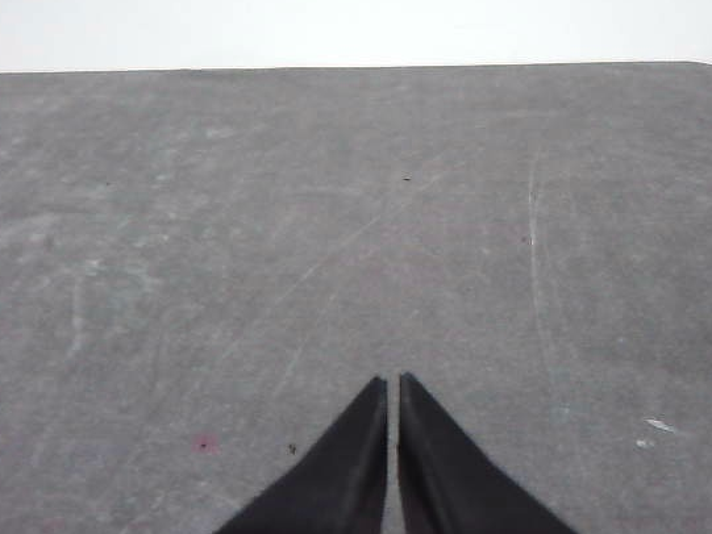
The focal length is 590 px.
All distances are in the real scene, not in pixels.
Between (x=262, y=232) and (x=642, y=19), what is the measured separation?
52.3cm

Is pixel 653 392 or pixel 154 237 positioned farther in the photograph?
pixel 154 237

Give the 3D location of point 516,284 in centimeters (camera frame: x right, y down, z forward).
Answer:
(9.2, 1.0, 33.8)

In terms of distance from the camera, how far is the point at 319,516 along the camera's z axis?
0.07m

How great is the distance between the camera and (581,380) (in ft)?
0.91

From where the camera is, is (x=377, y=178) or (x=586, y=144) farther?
(x=586, y=144)

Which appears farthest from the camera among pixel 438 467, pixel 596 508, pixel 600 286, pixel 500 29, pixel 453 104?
pixel 500 29

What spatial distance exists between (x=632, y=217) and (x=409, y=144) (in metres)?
0.20

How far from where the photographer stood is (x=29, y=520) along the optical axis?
0.762 feet

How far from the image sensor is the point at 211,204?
0.43 meters

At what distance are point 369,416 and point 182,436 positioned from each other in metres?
0.18

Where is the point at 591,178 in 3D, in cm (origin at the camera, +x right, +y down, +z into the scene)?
(17.9, -6.7, 44.2)

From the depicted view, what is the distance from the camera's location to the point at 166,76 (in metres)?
0.68

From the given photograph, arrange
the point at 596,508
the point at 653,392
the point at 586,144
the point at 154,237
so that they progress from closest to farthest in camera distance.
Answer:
the point at 596,508
the point at 653,392
the point at 154,237
the point at 586,144

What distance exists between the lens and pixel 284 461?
0.815 ft

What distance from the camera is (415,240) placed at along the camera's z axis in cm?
38.1

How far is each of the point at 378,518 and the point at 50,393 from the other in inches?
9.20

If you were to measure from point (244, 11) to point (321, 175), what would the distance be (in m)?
0.30

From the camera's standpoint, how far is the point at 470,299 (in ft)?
1.08

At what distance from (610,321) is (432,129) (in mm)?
278

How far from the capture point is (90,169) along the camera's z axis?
484 millimetres

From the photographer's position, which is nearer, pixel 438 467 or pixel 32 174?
pixel 438 467

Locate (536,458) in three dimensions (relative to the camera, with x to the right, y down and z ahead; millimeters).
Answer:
(74, 78, 243)
